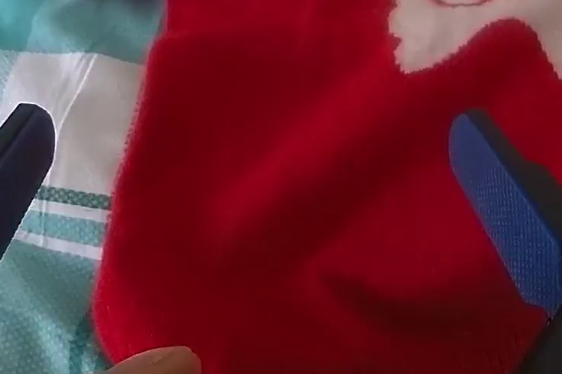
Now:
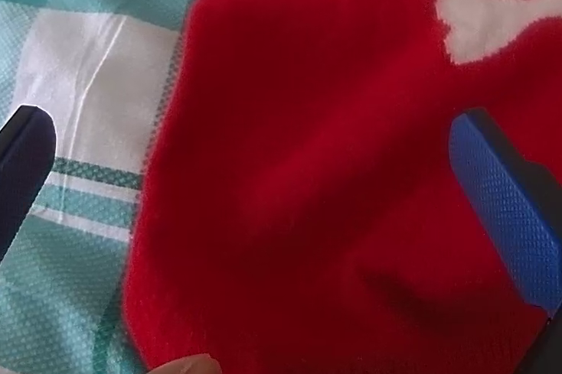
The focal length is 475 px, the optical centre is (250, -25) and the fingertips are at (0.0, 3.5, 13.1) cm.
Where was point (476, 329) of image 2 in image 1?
[444, 328]
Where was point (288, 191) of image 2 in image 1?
[248, 205]
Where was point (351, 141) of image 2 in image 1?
[307, 154]
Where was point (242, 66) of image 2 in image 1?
[201, 92]
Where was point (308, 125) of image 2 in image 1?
[266, 141]
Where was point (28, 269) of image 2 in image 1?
[11, 286]
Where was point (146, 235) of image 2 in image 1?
[115, 250]
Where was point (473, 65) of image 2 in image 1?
[424, 72]
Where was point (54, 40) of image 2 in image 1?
[33, 79]
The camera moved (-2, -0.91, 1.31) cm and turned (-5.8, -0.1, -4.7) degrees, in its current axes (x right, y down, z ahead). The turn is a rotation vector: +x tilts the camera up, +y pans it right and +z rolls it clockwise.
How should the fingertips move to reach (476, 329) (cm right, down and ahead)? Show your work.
Match in image 1: (444, 328)
Lens distortion: too large to triangulate
Estimated depth ≈ 10.8 cm
Right of the camera ≈ 7.3 cm
Down from the camera ≈ 11.5 cm
Offset = (right, down, depth) − fingertips = (7.3, 11.5, 10.8) − (0.0, 3.5, 13.1) = (7.3, 8.0, -2.3) cm
Is that point where the fingertips would close? no
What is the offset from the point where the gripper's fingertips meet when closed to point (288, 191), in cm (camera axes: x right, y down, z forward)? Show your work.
Match in image 1: (248, 205)
Lens distortion: too large to triangulate
Estimated depth ≈ 15.5 cm
Right of the camera ≈ 1.3 cm
Down from the camera ≈ 7.6 cm
Offset = (right, down, depth) − fingertips = (1.3, 7.6, 15.5) − (0.0, 3.5, 13.1) = (1.3, 4.1, 2.4) cm
Is that point where the fingertips would close? no
